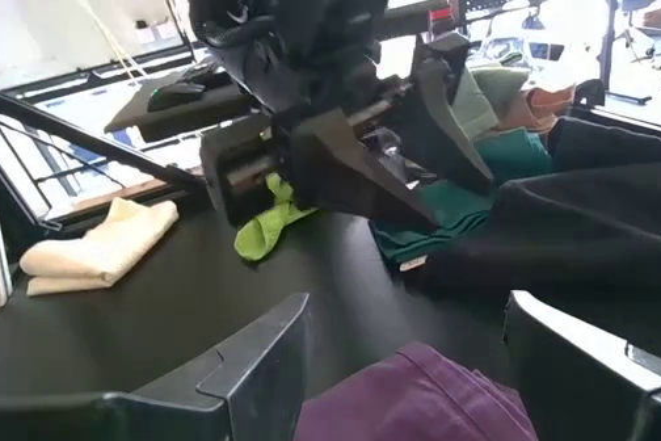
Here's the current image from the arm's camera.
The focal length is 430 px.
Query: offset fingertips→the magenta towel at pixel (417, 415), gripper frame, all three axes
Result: right by 0.013 metres, down by 0.112 metres, forward by 0.084 metres
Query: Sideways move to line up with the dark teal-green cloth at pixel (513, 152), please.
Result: right by 0.120 metres
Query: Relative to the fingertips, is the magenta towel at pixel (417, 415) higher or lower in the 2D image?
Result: lower
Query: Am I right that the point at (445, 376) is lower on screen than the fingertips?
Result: yes
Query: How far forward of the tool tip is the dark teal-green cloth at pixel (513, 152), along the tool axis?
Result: about 0.307 metres
